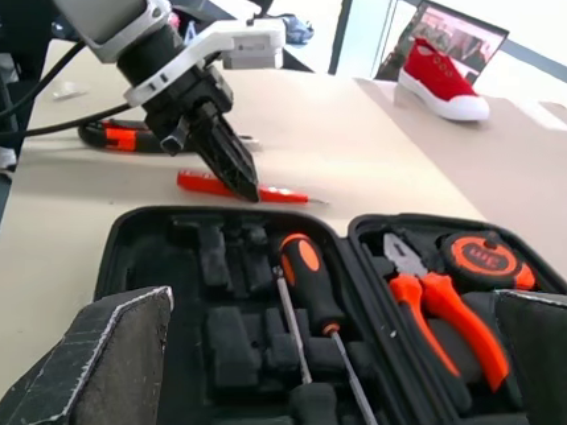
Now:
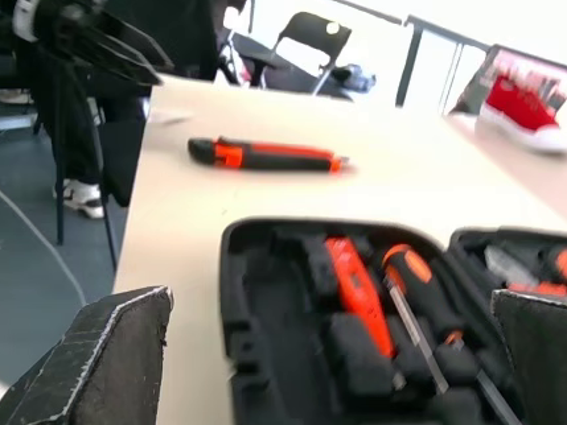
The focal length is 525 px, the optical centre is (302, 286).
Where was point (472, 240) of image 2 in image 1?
[370, 228]
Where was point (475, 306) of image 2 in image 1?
[357, 297]
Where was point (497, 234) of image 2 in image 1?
[397, 221]
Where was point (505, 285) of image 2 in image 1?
[395, 274]
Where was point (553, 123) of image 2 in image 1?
[468, 90]
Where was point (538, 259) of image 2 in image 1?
[434, 247]
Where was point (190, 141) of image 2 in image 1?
[81, 123]
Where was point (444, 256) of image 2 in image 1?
[338, 245]
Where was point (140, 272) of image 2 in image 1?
[19, 275]
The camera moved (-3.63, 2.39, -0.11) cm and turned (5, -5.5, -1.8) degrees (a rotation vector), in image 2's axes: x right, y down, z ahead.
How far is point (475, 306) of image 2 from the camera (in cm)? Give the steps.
Same point in image 1: (357, 297)
Lens distortion: small
With the camera's turn undone = (357, 297) rotated by (-5, 5.5, 1.8) degrees = (408, 346)
Parallax in x = 408 - 475 = -67 px
Pixels from centre = 408 - 302 = 106 px
Depth = (focal length × move right - pixels from centre × move ahead) / parallax = (525 × (-3.63) - 106 × (-0.11)) / (-67) = (-1905.75 - (-11.66)) / (-67) = -1894.09 / (-67) = 28.3 cm
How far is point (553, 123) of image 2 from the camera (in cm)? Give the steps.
Same point in image 1: (468, 90)
Lens distortion: small
With the camera's turn undone = (468, 90) rotated by (-5, 5.5, 1.8) degrees = (525, 141)
Parallax in x = 525 - 553 = -28 px
Pixels from centre = 525 - 302 = 223 px
Depth = (focal length × move right - pixels from centre × move ahead) / parallax = (525 × (-3.63) - 223 × (-0.11)) / (-28) = (-1905.75 - (-24.53)) / (-28) = -1881.22 / (-28) = 67.2 cm
